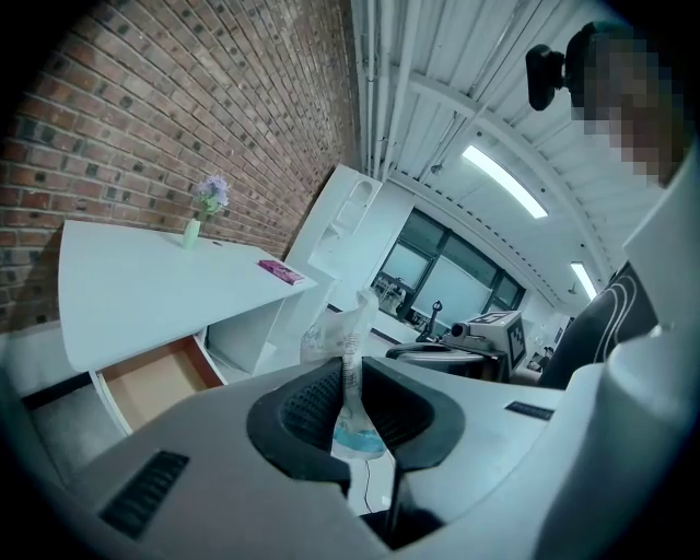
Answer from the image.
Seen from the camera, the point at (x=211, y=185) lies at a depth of 513 mm.
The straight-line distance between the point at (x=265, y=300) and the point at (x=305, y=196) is 1532 mm.
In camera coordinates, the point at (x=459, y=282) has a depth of 3538 mm.
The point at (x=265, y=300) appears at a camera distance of 595 mm.
